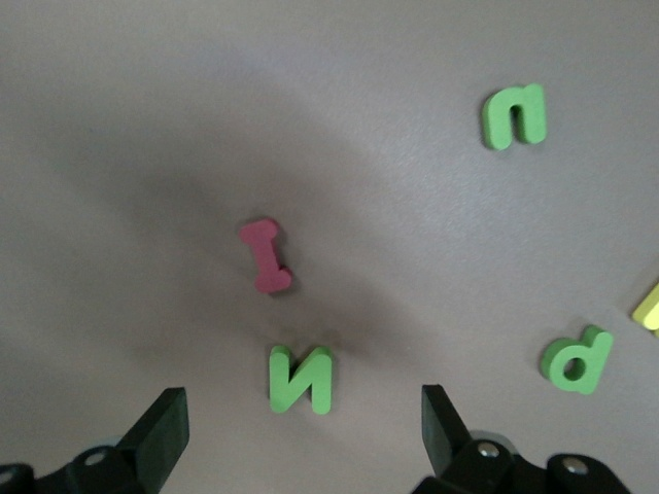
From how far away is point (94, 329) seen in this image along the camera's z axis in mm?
192

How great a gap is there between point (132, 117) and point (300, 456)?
181 mm

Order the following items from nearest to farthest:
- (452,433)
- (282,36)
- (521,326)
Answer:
1. (452,433)
2. (282,36)
3. (521,326)

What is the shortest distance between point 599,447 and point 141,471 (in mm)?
212

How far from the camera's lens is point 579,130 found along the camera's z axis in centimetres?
17.2

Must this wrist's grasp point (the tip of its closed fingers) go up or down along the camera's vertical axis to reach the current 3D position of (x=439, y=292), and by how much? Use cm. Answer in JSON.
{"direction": "up", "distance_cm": 3.9}

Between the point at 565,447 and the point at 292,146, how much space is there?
0.658 ft

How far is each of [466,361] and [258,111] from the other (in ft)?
0.496

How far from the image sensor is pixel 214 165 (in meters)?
0.177

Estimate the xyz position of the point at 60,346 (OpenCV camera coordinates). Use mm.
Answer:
(-133, 48, 194)

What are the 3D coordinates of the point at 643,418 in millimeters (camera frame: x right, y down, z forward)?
(155, 84, 196)

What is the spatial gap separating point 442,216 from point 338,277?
55 mm

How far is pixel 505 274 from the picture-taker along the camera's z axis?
0.184 m

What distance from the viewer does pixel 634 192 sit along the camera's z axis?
17.6cm

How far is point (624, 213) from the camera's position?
0.178 metres

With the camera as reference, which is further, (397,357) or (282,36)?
(397,357)

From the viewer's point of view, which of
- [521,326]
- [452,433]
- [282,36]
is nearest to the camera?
[452,433]

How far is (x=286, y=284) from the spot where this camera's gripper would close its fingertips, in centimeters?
4.7

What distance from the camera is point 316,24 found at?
16.6cm

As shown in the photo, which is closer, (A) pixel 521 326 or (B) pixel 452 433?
(B) pixel 452 433

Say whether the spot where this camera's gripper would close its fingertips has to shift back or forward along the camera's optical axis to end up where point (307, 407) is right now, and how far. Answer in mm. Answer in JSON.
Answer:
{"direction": "forward", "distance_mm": 34}

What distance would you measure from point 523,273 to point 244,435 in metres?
0.159

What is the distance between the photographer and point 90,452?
10.4 cm

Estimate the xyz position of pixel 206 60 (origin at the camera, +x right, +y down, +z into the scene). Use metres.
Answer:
(-0.053, -0.081, 0.169)

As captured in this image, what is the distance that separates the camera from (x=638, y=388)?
19.4cm

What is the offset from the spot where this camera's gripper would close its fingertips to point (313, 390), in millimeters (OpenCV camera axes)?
(2, 8, 25)
